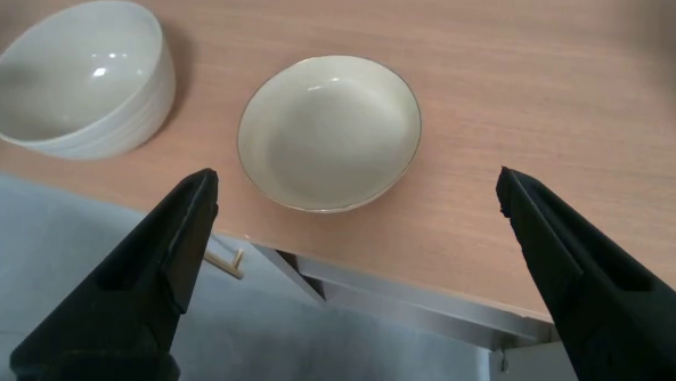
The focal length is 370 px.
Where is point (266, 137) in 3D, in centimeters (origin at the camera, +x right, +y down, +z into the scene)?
(-6.0, -4.4, 30.9)

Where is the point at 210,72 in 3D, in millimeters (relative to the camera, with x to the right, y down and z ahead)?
(-126, -117, 365)

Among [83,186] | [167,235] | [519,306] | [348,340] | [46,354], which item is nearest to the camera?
[46,354]

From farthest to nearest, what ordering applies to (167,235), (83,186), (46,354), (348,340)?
(348,340)
(83,186)
(167,235)
(46,354)

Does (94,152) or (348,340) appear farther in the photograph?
(348,340)

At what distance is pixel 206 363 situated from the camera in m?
0.99

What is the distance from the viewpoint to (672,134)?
27.1 centimetres

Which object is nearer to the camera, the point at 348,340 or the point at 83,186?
the point at 83,186

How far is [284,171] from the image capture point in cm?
29.8

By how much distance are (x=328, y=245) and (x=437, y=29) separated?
0.764ft

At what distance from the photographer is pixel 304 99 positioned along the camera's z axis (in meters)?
0.32

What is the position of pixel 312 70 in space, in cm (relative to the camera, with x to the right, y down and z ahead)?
(-2.1, -10.1, 31.1)

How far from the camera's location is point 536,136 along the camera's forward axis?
285 mm

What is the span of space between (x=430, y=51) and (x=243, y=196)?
0.21 meters

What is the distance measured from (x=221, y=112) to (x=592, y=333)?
0.32 m

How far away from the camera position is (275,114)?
316mm

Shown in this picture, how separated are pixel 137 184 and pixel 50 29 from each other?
0.15 metres

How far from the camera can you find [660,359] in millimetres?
62

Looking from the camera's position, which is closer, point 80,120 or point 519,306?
point 519,306

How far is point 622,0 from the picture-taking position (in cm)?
33.9

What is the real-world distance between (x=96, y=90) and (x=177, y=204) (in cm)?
32.6

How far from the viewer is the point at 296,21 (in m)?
0.39

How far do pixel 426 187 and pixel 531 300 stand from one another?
0.10m
